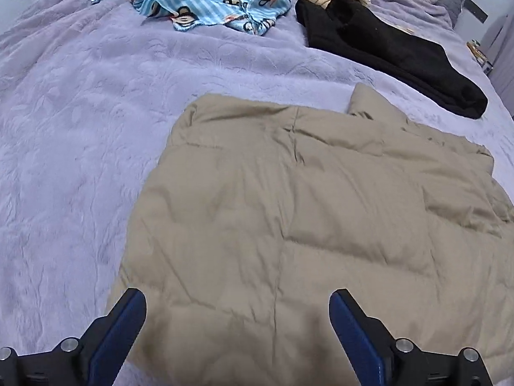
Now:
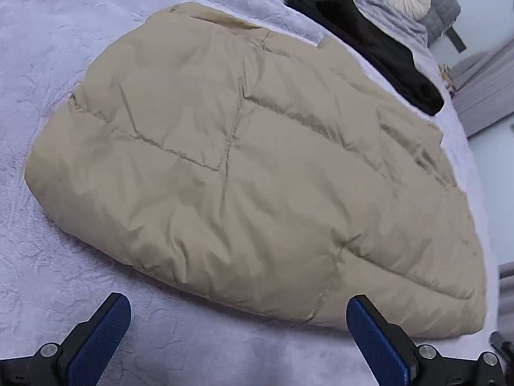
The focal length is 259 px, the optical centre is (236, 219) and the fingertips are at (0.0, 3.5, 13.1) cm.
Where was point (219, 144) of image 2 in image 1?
[266, 298]
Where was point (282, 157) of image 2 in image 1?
[325, 300]
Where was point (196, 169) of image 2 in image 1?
[248, 325]
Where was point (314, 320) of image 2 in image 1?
out of view
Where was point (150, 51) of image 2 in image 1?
[180, 199]
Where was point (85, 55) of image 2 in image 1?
[119, 185]
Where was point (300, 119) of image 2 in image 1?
[341, 250]
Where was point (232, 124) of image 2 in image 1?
[275, 275]
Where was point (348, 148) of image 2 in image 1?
[390, 263]
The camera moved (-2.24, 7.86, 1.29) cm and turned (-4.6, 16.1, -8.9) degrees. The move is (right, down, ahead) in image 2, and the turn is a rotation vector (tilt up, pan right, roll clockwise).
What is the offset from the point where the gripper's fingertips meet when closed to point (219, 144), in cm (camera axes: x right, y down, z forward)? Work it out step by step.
Same point in image 1: (266, 298)
Lens distortion: small
With the camera's turn undone = (266, 298) rotated by (4.6, -16.1, 8.9) degrees = (182, 275)
Parallax in y = 275 − 144 = 131 px
Pixels from centre = 275 − 219 = 56 px
Depth = (focal length × move down − pixels from centre × move ahead) / parallax = (259 × 7.86 − 56 × 1.29) / 131 = (2035.74 − 72.24) / 131 = 1963.5 / 131 = 15.0 cm
Right of the camera ≈ -1.0 cm
Down from the camera ≈ -4.5 cm
Offset = (right, down, depth) − fingertips = (-1.0, -4.5, 15.0) − (0.0, 3.5, 13.1) = (-1.0, -8.0, 1.9) cm
Between the fingers? no
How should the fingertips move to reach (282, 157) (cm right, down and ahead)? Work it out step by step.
Same point in image 1: (325, 300)
Lens distortion: small
With the camera's turn undone = (325, 300) rotated by (4.6, -16.1, 8.9) degrees = (237, 281)
Parallax in y = 281 − 157 = 124 px
Pixels from centre = 281 − 219 = 62 px
Depth = (focal length × move down − pixels from centre × move ahead) / parallax = (259 × 7.86 − 62 × 1.29) / 124 = (2035.74 − 79.98) / 124 = 1955.76 / 124 = 15.8 cm
Right of the camera ≈ 2.9 cm
Down from the camera ≈ -3.9 cm
Offset = (right, down, depth) − fingertips = (2.9, -3.9, 15.8) − (0.0, 3.5, 13.1) = (2.9, -7.4, 2.7) cm
Between the fingers? no
